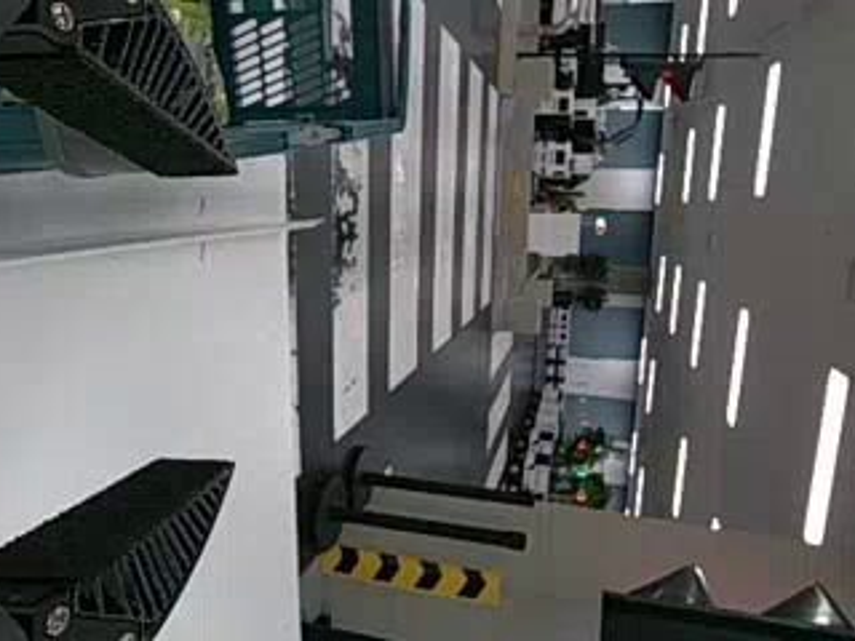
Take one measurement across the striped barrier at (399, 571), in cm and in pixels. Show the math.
Real size ≈ 77.9 cm
Endpoints: (324, 558), (498, 590)
Apparent size = √((498 − 324)² + (590 − 558)²) = 177 px
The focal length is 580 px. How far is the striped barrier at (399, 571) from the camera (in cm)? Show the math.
Distance from the camera = focal length × real size / apparent size = 580 × 77.9 / 177 = 255.3 cm
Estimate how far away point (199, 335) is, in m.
0.485
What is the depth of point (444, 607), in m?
2.472
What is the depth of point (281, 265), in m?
0.604
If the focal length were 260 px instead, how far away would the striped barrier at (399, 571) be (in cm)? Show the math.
Distance from the camera = focal length × real size / apparent size = 260 × 77.9 / 177 = 114.4 cm
